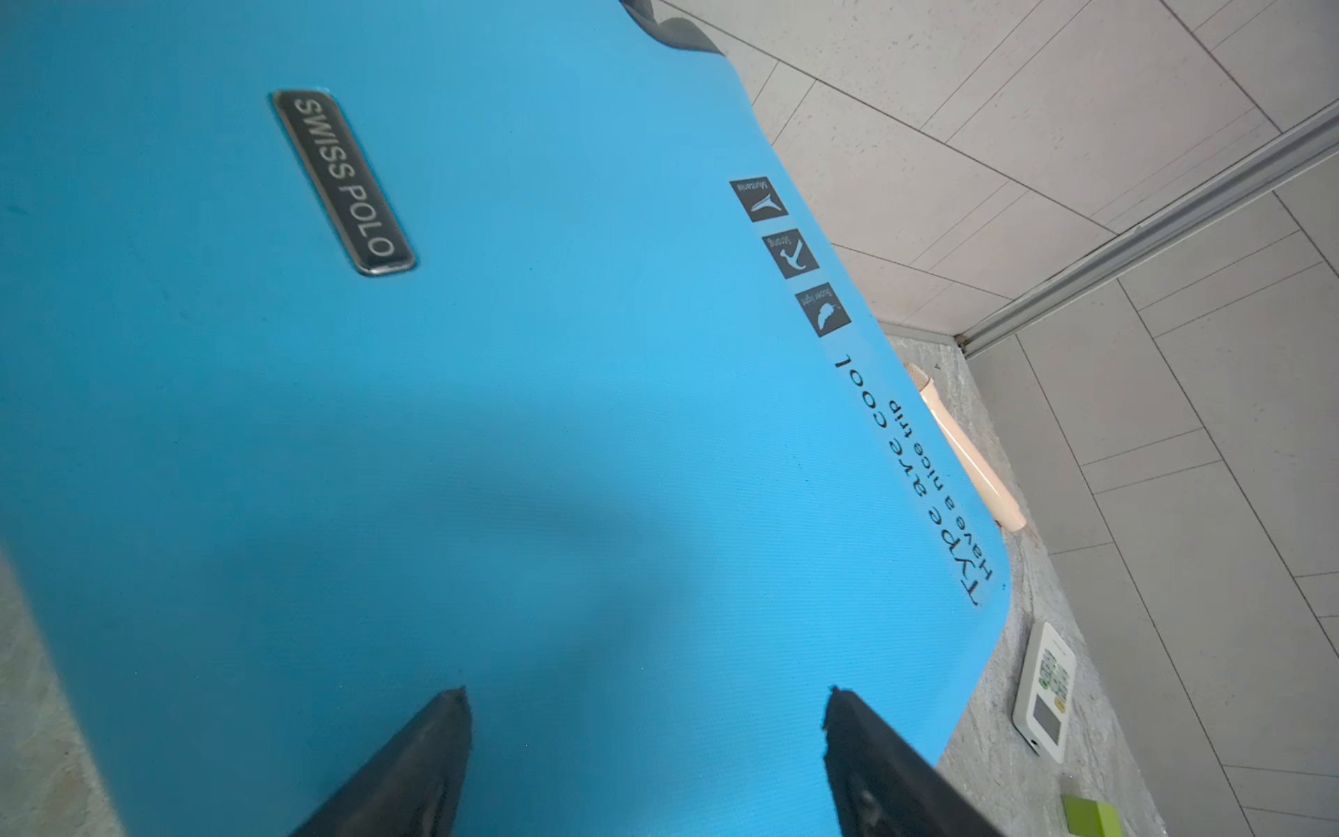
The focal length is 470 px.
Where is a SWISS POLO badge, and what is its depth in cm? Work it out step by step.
Location: (343, 183)
Opposite edges: (298, 90), (391, 273)
Size in the image = sqrt((391 - 298)**2 + (273 - 90)**2) = 205 px
Real size ~ 6.0 cm
Distance = focal length * real size / size in the image = 470 * 6.0 / 205 = 13.8 cm
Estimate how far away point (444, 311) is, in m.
0.13
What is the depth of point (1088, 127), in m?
0.43
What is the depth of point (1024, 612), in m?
0.53
